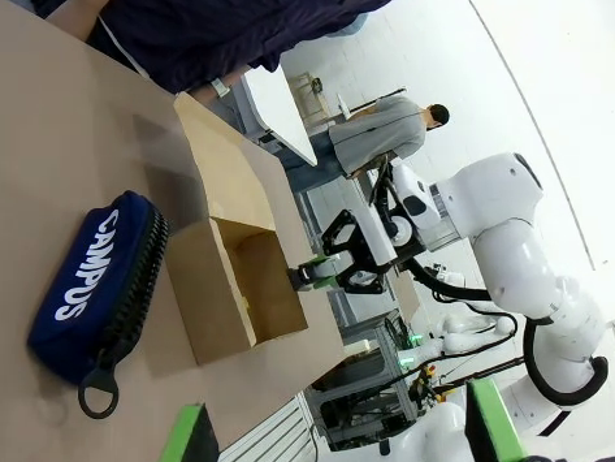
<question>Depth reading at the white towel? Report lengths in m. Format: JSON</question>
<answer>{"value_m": null}</answer>
